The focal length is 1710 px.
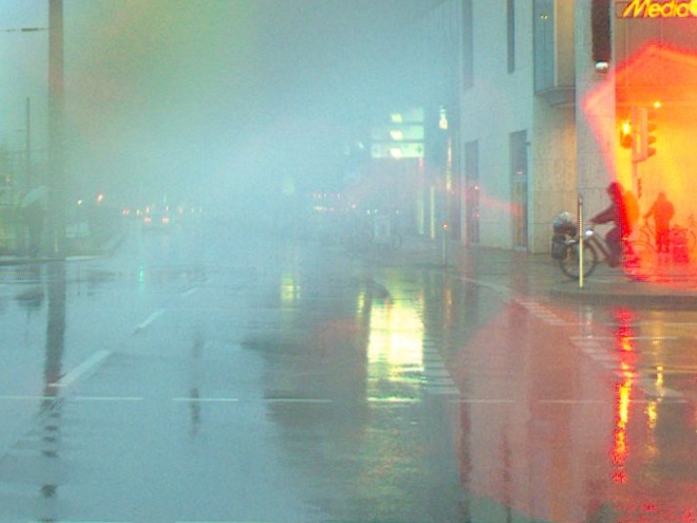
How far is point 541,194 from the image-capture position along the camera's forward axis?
51.3 meters

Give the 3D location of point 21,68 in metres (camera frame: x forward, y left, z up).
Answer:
(38.94, 7.55, 4.25)

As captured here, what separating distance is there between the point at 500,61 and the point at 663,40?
8335 mm

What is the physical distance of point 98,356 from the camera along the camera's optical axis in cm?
1548

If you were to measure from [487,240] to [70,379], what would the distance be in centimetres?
4535

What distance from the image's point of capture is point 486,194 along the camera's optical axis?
56.9 metres

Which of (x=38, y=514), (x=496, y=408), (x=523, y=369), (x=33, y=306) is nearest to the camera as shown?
(x=38, y=514)

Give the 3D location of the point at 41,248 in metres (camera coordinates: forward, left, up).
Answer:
(44.61, 8.10, 0.32)

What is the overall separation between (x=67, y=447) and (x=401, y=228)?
47.0 metres

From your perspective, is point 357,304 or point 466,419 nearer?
point 466,419

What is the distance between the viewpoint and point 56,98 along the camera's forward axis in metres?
45.1

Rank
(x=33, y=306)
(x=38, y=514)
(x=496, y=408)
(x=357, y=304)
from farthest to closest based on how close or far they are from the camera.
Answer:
(x=357, y=304), (x=496, y=408), (x=33, y=306), (x=38, y=514)

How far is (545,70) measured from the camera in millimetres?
50036

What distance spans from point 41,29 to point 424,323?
58.9ft

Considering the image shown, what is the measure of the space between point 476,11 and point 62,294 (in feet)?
68.9

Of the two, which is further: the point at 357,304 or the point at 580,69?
the point at 357,304

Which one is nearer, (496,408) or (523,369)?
(523,369)

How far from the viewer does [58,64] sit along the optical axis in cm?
4517

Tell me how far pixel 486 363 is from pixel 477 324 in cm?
171

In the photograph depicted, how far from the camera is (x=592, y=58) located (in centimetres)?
4546

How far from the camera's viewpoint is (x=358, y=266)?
5710cm

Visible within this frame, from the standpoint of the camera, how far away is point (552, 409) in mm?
56730

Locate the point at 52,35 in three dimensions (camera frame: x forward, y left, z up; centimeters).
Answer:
(4509, 791, 577)
